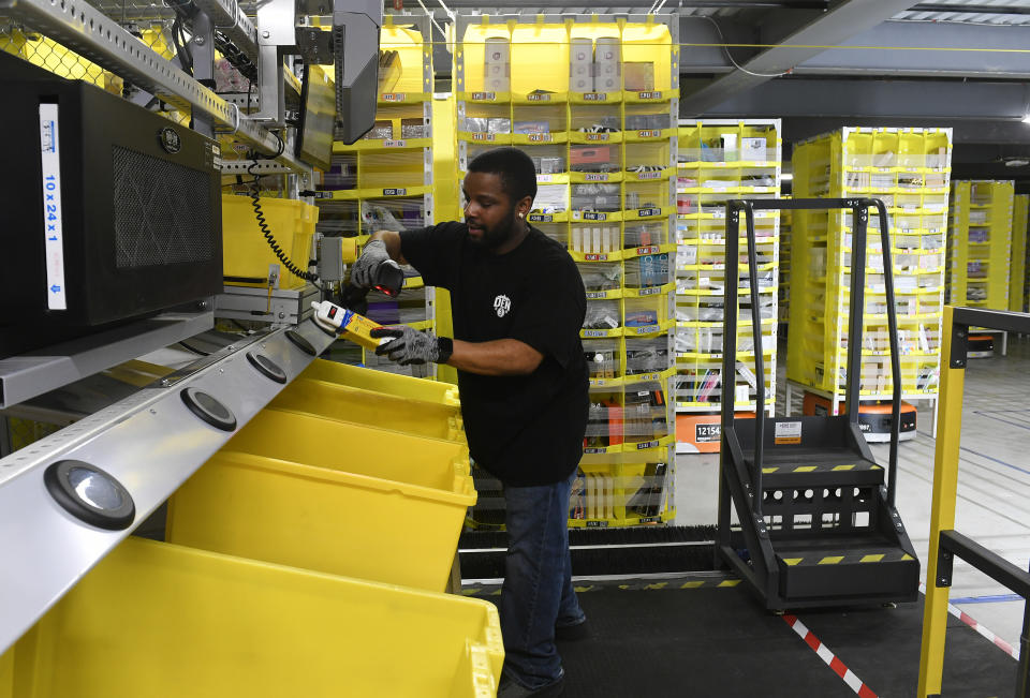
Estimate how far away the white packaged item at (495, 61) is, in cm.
458.6
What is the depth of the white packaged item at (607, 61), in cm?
462.5
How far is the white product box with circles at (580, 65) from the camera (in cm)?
461.7
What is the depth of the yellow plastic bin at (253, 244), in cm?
237.3
